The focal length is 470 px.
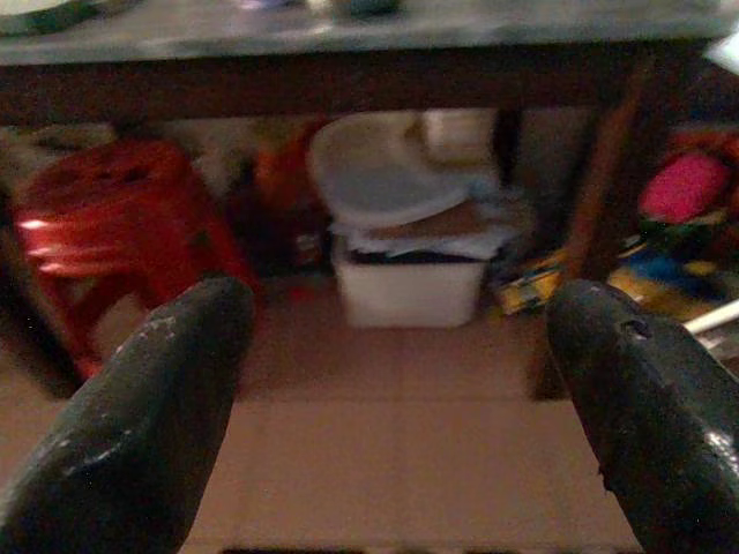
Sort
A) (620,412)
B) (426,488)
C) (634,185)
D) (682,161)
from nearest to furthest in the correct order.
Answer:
(620,412)
(634,185)
(426,488)
(682,161)

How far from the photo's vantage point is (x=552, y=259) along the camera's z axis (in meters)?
1.00

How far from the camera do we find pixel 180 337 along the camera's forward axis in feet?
0.23

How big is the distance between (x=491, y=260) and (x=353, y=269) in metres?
0.32

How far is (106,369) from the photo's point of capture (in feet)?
0.22

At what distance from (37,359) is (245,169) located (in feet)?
1.84

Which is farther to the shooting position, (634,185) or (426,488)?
(426,488)

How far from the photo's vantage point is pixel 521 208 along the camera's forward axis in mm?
982

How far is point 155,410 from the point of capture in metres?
0.06

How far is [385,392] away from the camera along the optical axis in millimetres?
923

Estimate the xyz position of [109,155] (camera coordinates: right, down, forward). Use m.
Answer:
(-0.493, -0.225, 0.869)

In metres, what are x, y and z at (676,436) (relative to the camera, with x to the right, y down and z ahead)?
(0.040, 0.021, 0.062)

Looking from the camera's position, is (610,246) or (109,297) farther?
(109,297)

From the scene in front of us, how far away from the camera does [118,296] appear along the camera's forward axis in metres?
0.91

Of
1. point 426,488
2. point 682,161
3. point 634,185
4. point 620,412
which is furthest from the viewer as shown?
point 682,161

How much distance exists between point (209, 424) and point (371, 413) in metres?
0.85

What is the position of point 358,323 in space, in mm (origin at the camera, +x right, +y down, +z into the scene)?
(-35, 107, 1055)

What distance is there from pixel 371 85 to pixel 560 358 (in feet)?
1.50

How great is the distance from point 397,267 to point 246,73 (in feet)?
1.74

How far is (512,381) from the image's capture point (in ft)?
3.04

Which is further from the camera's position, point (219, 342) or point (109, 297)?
point (109, 297)

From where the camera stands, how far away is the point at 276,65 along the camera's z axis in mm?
471

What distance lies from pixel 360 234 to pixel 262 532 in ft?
1.81
